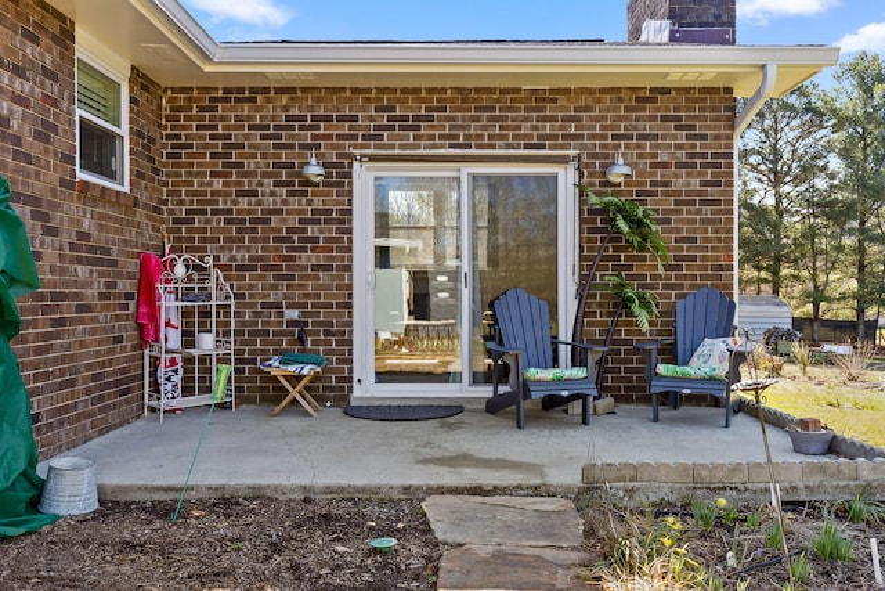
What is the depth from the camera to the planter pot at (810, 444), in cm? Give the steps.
Opposite edges: (788, 434), (833, 435)
Real span parallel to the image plane ≈ 25.4 cm
Apparent span = sqrt((833 - 788)^2 + (435 - 434)^2) = 45 px
Focal length ≈ 700 px
Depth = focal length * real span / apparent span = 700 * 25.4 / 45 = 395.1 cm
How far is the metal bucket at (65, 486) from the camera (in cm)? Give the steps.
Opposite edges: (69, 456), (69, 516)
Real span parallel to the image plane ≈ 27.4 cm
Apparent span = 516 - 456 = 60 px
Depth = focal length * real span / apparent span = 700 * 27.4 / 60 = 319.7 cm
